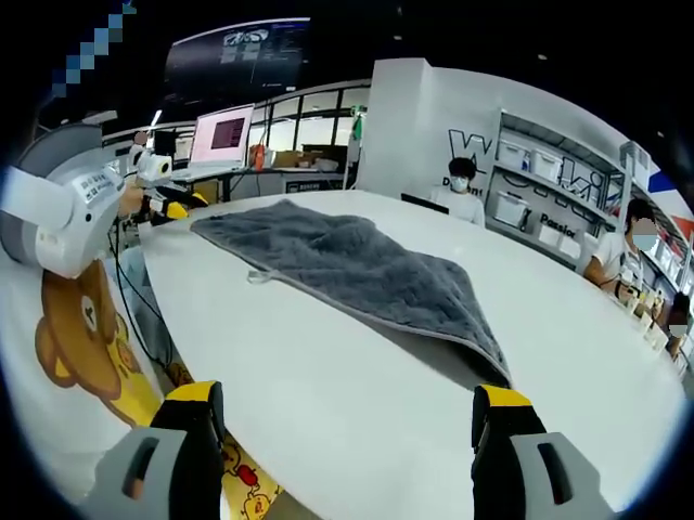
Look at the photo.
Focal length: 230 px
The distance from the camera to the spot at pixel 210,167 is 0.6 m.
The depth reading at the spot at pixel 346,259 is 0.4 m.
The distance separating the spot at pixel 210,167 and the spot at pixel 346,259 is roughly 0.7 m.
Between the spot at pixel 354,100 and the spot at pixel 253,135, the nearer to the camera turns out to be the spot at pixel 354,100.
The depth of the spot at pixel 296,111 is 3.8 m.
